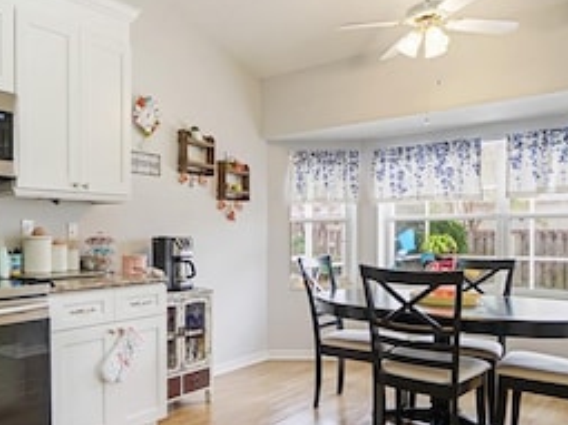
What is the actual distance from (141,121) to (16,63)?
51.2 inches

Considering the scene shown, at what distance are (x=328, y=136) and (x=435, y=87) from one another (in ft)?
3.55

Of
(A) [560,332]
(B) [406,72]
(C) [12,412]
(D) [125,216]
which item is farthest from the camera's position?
(B) [406,72]

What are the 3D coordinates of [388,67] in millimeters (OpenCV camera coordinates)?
(743, -1134, 4615)

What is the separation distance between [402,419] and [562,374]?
0.89 m

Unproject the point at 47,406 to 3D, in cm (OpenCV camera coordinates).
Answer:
(-110, 90, 232)

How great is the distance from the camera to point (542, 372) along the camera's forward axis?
303 cm

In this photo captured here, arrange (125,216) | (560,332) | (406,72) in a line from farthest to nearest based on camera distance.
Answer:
(406,72)
(125,216)
(560,332)

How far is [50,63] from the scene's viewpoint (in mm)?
2742

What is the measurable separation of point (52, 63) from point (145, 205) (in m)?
1.37

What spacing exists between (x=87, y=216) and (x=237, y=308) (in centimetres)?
188

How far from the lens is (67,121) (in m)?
2.84

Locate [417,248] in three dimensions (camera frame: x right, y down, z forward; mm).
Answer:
(1082, 321, 5170)

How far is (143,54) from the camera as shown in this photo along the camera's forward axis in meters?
3.89

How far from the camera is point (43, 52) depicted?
8.86 ft

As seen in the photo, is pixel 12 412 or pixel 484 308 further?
pixel 484 308

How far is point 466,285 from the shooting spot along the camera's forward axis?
3.59 m

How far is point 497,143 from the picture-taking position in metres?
4.88

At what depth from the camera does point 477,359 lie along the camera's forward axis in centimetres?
318

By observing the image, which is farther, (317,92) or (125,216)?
(317,92)

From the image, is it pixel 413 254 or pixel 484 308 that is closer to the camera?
pixel 484 308

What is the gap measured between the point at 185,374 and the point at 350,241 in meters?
2.28

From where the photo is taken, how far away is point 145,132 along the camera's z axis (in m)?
3.88
